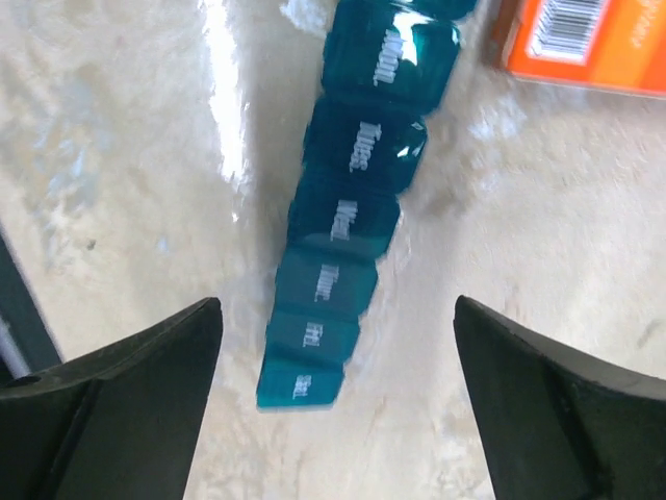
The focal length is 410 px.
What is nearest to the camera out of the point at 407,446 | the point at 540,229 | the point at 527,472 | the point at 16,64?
the point at 527,472

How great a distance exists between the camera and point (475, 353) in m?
0.127

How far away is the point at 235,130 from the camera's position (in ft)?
0.520

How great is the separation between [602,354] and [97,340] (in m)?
0.269

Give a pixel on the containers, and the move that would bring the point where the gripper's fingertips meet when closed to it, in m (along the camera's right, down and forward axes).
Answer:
(348, 223), offset (0.004, -0.030, 0.004)

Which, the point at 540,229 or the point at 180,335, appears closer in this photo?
the point at 180,335

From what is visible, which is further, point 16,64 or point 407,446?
point 407,446

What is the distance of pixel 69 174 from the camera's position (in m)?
0.168

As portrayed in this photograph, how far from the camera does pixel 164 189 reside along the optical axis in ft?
0.561

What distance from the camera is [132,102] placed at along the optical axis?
153 mm

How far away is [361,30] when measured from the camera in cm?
12.1

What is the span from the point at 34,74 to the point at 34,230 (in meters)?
0.069

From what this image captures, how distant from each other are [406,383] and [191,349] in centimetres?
14.4

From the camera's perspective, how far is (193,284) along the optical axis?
19.6cm

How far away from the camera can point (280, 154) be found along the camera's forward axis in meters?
0.163

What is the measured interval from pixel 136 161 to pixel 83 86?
3.1 centimetres

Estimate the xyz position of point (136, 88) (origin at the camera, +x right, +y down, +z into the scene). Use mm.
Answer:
(-76, -63, 151)

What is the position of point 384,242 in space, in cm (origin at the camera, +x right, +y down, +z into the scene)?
(1.7, -0.5, 15.7)
